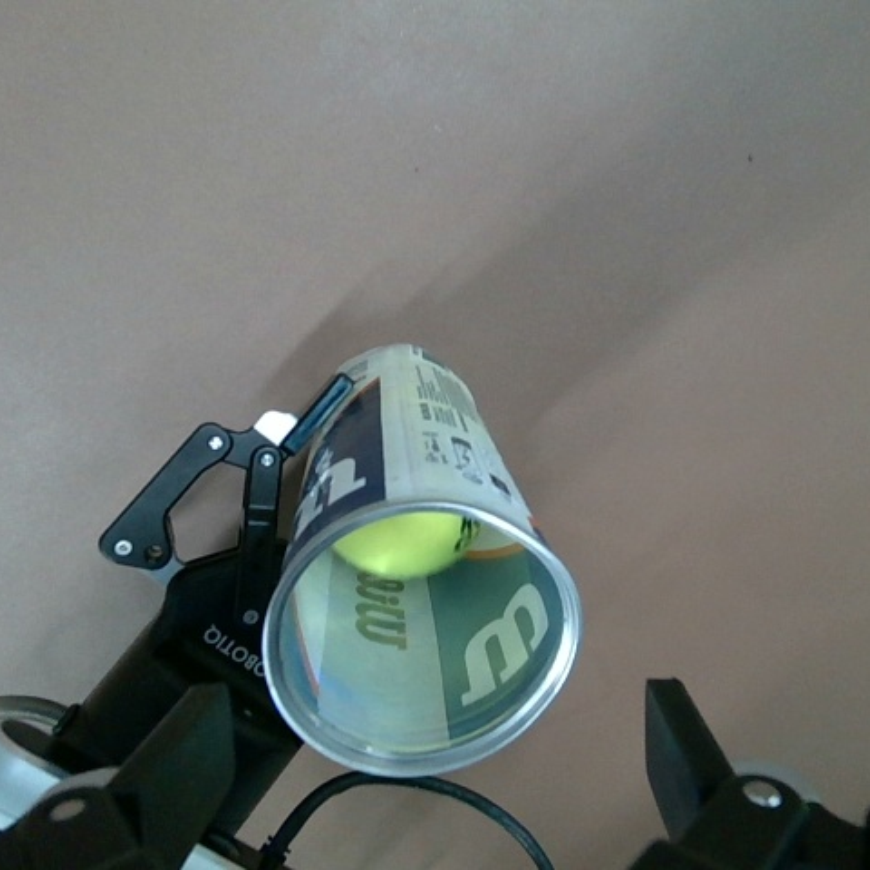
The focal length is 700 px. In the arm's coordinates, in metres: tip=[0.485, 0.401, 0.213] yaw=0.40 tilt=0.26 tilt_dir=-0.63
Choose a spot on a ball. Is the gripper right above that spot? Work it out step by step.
Ball: pixel (423, 542)
Going straight down, the gripper lands at: (418, 527)
Gap right in the image ≈ 0.002 m
Gap up in the image ≈ -0.006 m
Image right, in the arm's axes = (cos(yaw), sin(yaw)) = (cos(0.40), sin(0.40)) = (0.921, 0.389)
Image up, in the arm's axes = (-sin(yaw), cos(yaw)) = (-0.389, 0.921)
Move = gap right × image right + gap up × image up = 0.002 × (0.921, 0.389) + (-0.006) × (-0.389, 0.921) = (0.004, -0.005) m
New position = tip + move = (0.485, 0.401) + (0.004, -0.005) = (0.489, 0.396) m
Distance to move = √(0.004² + (-0.005)²) = 0.006 m
Lined up (within 0.02 m)? 0.006 < 0.02, so yes
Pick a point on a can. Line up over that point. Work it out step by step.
Can: pixel (423, 620)
Going straight down, the gripper lands at: (418, 527)
Gap right in the image ≈ 0.000 m
Gap up in the image ≈ -0.024 m
Image right, in the arm's axes = (cos(yaw), sin(yaw)) = (cos(0.40), sin(0.40)) = (0.921, 0.389)
Image up, in the arm's axes = (-sin(yaw), cos(yaw)) = (-0.389, 0.921)
Move = gap right × image right + gap up × image up = 0.000 × (0.921, 0.389) + (-0.024) × (-0.389, 0.921) = (0.009, -0.022) m
New position = tip + move = (0.485, 0.401) + (0.009, -0.022) = (0.494, 0.379) m
Distance to move = √(0.009² + (-0.022)²) = 0.024 m
Lined up to begin with (within 0.02 m)? 0.024 ≥ 0.02, so no
